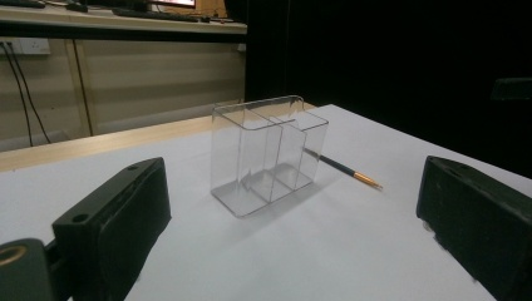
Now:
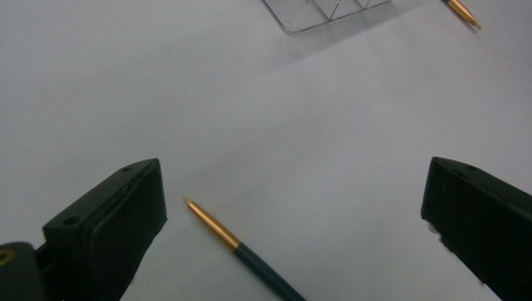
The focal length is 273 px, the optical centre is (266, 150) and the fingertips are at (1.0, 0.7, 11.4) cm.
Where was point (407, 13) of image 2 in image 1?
[327, 187]
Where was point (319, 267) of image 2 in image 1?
out of view
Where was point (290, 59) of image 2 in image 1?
[243, 235]
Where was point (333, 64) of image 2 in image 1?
[278, 233]
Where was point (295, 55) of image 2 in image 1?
[247, 232]
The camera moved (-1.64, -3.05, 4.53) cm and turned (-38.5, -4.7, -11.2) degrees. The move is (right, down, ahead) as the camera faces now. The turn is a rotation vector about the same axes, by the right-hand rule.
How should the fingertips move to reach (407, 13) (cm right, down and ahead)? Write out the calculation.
In image 1: (327, 187)
Lens distortion: small
Corrected for the turn = (327, 187) rotated by (38.5, 4.7, 11.2) degrees = (372, 4)
Shift in x = 372 - 407 = -35 px
Pixels from centre = 372 - 266 = 106 px
Depth = (focal length × move right - pixels from centre × move ahead) / shift = (273 × (-1.64) - 106 × 4.53) / (-35) = (-447.72 - 480.18) / (-35) = -927.9 / (-35) = 26.5 cm
Right of the camera ≈ 13.8 cm
Down from the camera ≈ -13.5 cm
Offset = (right, down, depth) - fingertips = (13.8, -13.5, 26.5) - (1.0, 0.7, 11.4) = (12.8, -14.2, 15.1) cm
Between the fingers? no
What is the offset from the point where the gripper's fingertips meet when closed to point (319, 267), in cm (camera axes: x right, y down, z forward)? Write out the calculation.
In image 1: out of view, so can't triangulate
Depth by eye ≈ 15.7 cm
Right of the camera = (x - centre x) × depth / focal length = (319 - 266) × 15.7 / 273 = 3.0 cm
Down from the camera = (y - centre y) × depth / focal length = (267 - 150) × 15.7 / 273 = 6.7 cm
Offset = (right, down, depth) - fingertips = (3.0, 6.7, 15.7) - (1.0, 0.7, 11.4) = (2.0, 6.0, 4.3) cm
Between the fingers? no
